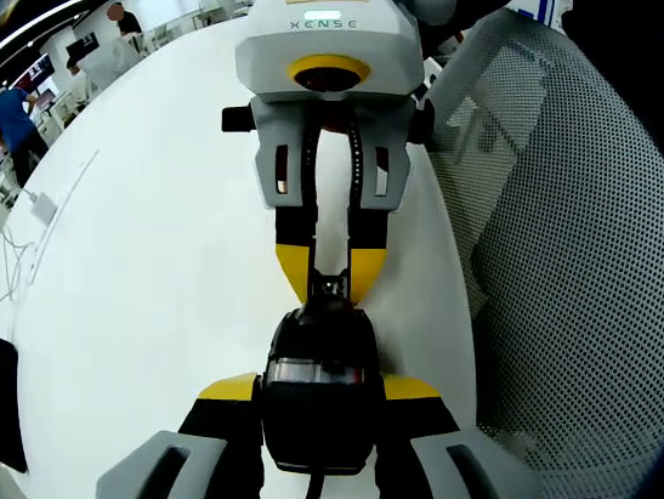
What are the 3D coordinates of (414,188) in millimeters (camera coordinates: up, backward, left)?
(57, -231, -78)

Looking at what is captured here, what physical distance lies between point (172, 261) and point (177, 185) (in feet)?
0.337

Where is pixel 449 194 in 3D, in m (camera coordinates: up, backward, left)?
(0.058, -0.250, -0.125)

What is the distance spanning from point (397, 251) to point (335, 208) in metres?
0.066

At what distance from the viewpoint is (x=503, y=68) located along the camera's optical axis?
172 millimetres

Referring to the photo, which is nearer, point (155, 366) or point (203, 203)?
point (155, 366)

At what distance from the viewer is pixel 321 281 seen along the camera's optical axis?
0.177 metres

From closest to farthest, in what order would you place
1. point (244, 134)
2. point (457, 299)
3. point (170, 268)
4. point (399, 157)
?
point (399, 157) < point (457, 299) < point (170, 268) < point (244, 134)

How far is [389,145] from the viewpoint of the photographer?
127 mm

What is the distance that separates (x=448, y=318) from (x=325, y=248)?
0.356 feet

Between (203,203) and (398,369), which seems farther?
(203,203)

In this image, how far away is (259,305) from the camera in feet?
0.596

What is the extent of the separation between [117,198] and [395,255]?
1.147 feet

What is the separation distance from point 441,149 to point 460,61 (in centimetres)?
12.0

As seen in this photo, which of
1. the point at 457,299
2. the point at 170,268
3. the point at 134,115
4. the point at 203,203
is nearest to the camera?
the point at 457,299

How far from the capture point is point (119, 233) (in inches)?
8.79

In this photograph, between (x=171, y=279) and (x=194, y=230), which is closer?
(x=171, y=279)

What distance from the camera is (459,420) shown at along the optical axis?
133mm

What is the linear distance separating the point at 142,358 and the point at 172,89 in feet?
1.883

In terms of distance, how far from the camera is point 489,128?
0.664 feet

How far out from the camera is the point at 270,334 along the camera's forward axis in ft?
0.560

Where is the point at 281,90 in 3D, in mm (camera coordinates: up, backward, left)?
(68, -94, 22)

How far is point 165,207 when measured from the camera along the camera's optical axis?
23.6 centimetres
